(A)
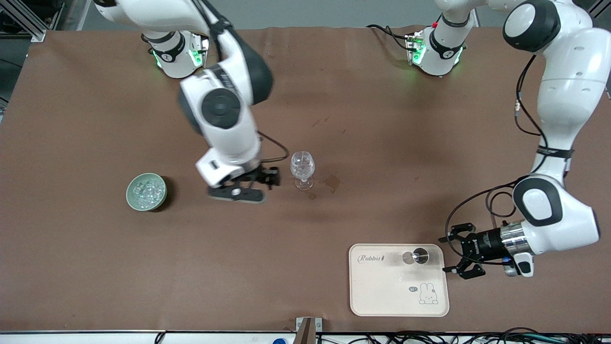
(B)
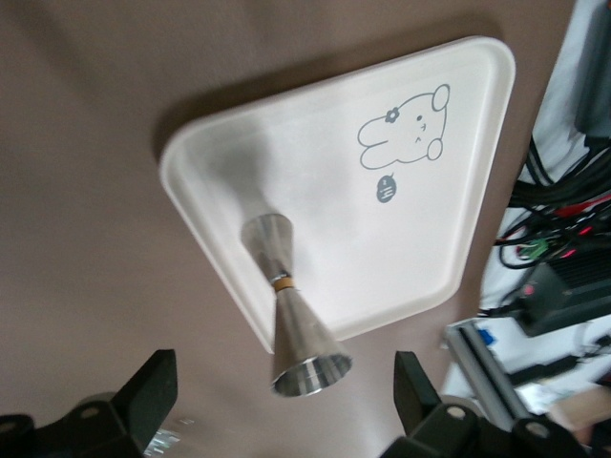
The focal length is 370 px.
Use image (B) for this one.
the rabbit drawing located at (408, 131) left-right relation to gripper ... right
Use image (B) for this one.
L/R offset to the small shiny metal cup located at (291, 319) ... right: 1 millimetre
